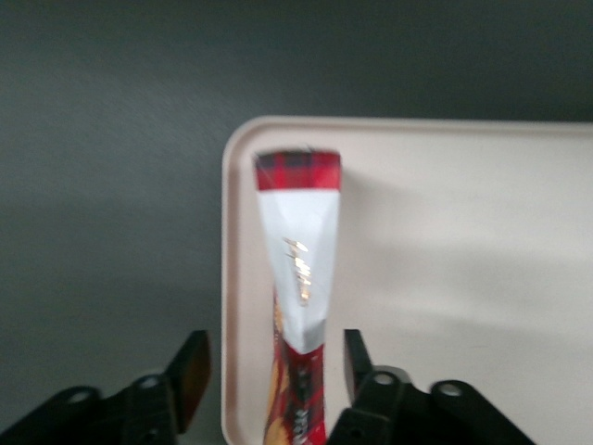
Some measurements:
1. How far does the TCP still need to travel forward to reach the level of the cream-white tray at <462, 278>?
That'd be 10.4cm.
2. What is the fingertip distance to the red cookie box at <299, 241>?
4.9cm from the fingertips.
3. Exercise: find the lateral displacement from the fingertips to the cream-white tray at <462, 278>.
My estimate is 13.5cm to the right.
